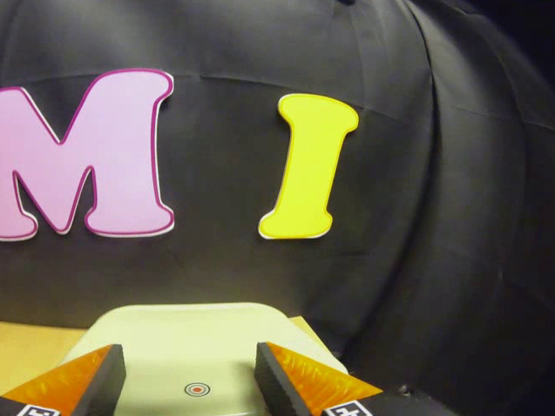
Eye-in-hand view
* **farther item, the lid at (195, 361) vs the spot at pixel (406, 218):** The spot at pixel (406, 218).
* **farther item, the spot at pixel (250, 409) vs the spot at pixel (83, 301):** The spot at pixel (83, 301).
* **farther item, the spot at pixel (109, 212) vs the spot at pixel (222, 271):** The spot at pixel (222, 271).
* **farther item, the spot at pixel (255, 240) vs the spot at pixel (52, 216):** The spot at pixel (255, 240).
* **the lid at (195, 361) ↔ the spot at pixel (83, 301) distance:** 425 mm.
